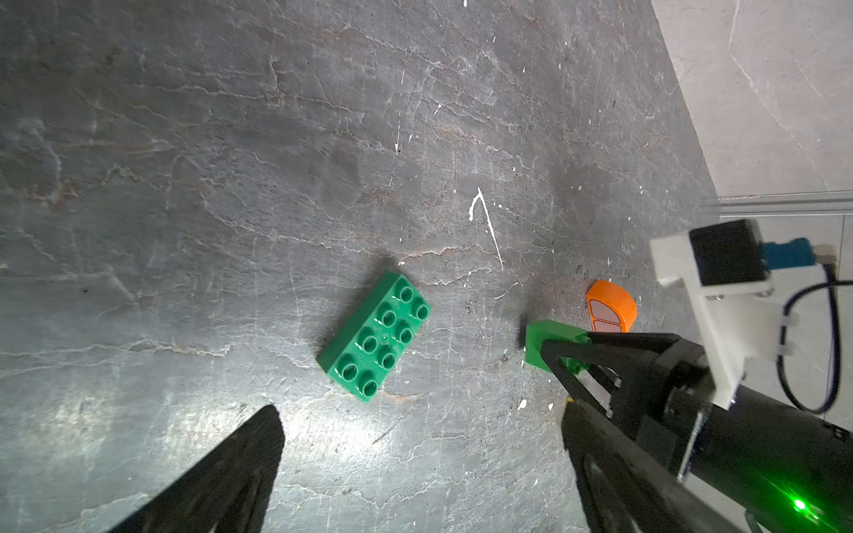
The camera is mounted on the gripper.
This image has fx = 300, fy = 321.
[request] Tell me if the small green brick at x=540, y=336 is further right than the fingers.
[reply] Yes.
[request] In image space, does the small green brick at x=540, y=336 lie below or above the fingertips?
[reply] Above.
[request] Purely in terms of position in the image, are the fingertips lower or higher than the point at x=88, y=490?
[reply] Higher.
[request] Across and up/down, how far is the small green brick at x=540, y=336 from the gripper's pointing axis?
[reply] Right by 9.7 centimetres, down by 8.3 centimetres.
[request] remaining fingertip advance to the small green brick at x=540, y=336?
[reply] 13.4 centimetres.
